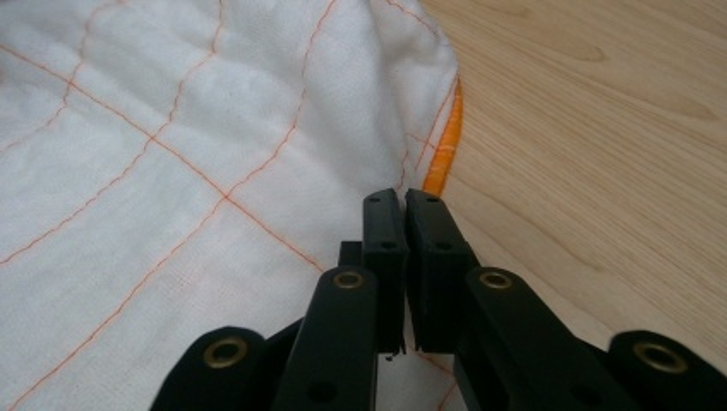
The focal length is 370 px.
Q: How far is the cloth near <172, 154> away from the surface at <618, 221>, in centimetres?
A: 16.1 cm
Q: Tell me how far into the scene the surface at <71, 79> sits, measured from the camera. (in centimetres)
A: 15.7 cm
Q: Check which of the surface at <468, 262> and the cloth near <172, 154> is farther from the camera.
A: the cloth near <172, 154>
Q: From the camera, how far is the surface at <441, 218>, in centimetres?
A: 8.6 cm
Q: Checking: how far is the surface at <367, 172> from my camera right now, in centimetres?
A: 11.3 cm
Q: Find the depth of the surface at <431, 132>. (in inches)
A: 5.7 in
